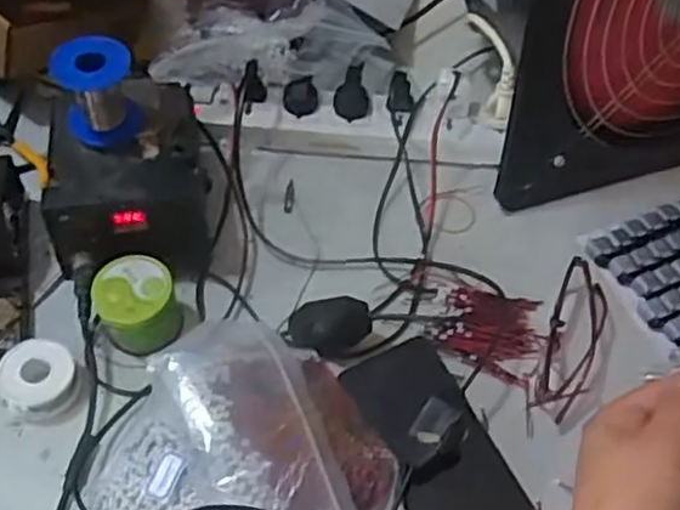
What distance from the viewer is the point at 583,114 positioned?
64.2 cm

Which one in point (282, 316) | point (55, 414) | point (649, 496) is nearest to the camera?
point (649, 496)

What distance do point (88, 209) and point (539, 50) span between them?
0.355 meters

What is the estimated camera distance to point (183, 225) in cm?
59.9

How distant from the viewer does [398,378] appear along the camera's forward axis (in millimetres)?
580

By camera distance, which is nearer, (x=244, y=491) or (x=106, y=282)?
(x=244, y=491)

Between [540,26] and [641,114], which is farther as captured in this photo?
[641,114]

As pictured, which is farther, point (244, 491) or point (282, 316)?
point (282, 316)

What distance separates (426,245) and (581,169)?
154 mm

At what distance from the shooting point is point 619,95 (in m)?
0.639

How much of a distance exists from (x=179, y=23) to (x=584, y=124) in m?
0.375

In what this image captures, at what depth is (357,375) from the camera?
58.1 cm

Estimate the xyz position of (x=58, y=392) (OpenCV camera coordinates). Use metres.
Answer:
(-0.198, 0.097, 0.548)

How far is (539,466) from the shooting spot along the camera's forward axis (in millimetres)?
558

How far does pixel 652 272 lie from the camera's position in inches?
25.43

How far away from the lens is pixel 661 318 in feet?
2.046

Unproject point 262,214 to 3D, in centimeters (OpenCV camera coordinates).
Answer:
(-6.6, -3.5, 67.9)

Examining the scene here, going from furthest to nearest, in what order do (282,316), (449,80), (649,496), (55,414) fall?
(449,80), (282,316), (55,414), (649,496)

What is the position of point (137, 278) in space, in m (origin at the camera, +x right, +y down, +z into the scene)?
(-0.146, 0.018, 0.569)

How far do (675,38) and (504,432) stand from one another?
34.3 centimetres

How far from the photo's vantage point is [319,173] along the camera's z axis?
718mm

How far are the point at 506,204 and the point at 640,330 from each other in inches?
6.26

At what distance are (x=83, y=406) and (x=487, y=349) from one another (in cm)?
30.7
